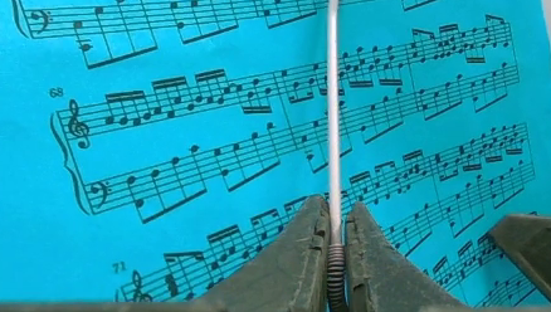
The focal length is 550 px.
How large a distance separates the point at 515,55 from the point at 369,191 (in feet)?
0.285

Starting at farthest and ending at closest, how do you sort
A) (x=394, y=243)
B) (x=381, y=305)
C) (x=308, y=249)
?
(x=394, y=243), (x=308, y=249), (x=381, y=305)

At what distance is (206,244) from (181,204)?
13 mm

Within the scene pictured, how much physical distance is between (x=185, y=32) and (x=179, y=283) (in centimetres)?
6.8

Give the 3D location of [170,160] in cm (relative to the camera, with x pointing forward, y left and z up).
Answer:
(15.0, 2.7, -0.1)

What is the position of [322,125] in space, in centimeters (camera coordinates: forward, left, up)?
(17.0, -1.5, 1.0)

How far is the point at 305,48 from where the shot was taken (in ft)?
0.547

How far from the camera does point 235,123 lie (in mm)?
157

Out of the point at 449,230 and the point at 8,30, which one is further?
the point at 449,230

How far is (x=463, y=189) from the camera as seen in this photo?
193mm

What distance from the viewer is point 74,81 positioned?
0.456 ft

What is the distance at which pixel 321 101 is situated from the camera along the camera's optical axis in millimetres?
170

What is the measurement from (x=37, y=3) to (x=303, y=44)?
0.072 meters

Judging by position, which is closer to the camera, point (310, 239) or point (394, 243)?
point (310, 239)

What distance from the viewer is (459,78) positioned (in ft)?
0.631

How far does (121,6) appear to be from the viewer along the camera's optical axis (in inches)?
5.64

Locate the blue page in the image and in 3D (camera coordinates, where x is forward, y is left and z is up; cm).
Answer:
(199, 66), at (15.3, 2.0, 2.5)

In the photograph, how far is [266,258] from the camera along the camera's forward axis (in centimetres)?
10.1
